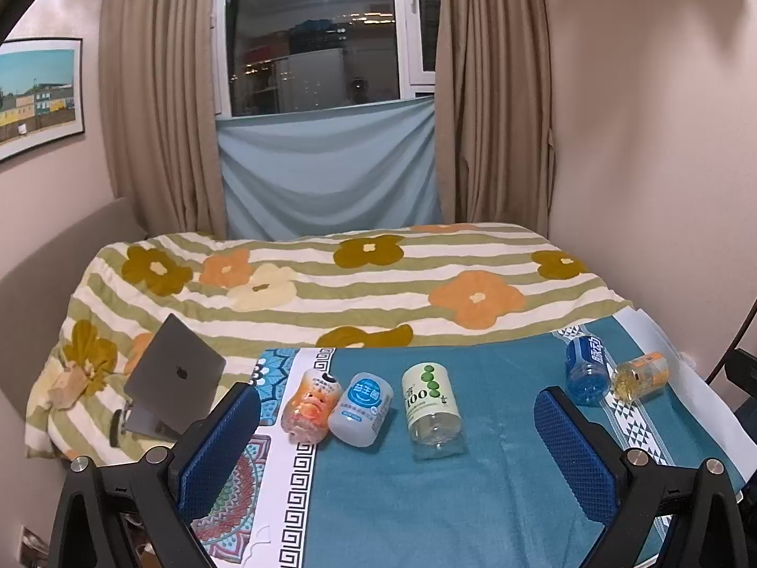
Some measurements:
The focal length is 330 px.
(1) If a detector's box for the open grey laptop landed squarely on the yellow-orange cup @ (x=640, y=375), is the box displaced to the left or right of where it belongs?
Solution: right
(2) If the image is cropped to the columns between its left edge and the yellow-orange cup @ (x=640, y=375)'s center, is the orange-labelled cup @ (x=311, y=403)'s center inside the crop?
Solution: yes
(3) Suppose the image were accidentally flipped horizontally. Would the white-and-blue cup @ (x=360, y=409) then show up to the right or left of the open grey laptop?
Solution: left
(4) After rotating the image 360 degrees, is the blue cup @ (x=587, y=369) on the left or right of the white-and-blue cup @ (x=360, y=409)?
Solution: right
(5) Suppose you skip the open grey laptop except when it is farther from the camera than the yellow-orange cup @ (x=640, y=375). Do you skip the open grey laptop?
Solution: no
